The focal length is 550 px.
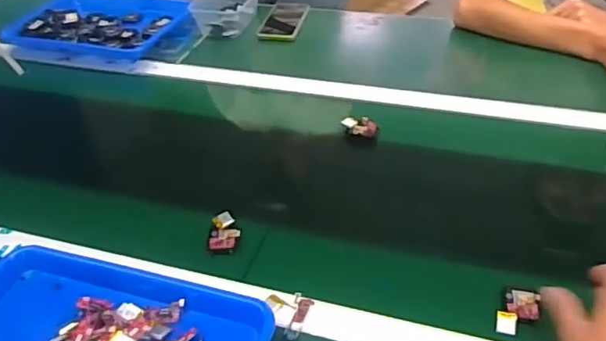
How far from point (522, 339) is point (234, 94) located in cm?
118.6

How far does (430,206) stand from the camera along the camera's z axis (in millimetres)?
1317

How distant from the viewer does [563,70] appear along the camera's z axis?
945 millimetres

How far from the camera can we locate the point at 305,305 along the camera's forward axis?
593 mm

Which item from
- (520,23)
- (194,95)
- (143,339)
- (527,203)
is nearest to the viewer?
(143,339)

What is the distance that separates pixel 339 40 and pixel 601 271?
37.24 inches

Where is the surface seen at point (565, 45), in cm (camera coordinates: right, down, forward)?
(43.1, -20.5, 90.0)

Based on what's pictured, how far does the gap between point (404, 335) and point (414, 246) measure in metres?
0.784

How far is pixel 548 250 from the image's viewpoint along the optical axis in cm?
122.8

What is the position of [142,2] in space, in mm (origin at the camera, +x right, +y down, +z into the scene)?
(-341, -357, 1168)

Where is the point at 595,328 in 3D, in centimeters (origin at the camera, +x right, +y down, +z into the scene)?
(24.1, 13.0, 45.7)

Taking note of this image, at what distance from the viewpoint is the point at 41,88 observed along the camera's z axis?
1.326 m

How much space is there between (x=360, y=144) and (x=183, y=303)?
36.6 centimetres

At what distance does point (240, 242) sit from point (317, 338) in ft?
0.518

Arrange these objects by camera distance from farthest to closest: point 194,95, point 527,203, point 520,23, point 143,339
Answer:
1. point 194,95
2. point 527,203
3. point 520,23
4. point 143,339

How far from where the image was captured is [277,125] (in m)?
1.620

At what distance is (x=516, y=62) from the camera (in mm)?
975

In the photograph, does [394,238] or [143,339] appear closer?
[143,339]

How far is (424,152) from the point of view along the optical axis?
128.6cm

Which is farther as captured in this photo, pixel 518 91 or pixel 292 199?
pixel 292 199

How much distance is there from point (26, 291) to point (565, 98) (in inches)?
34.76

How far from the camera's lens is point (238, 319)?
56.6cm

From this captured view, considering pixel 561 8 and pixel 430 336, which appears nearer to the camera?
pixel 430 336
